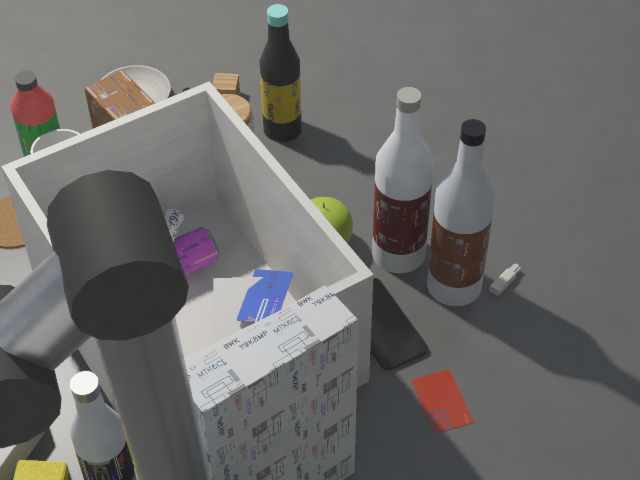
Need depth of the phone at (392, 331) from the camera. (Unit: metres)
1.60
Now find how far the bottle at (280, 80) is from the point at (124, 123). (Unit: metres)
0.29
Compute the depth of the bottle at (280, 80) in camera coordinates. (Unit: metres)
1.76
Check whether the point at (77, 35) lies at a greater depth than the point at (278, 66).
yes
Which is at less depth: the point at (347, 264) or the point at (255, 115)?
point at (347, 264)
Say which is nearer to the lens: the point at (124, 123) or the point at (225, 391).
point at (225, 391)
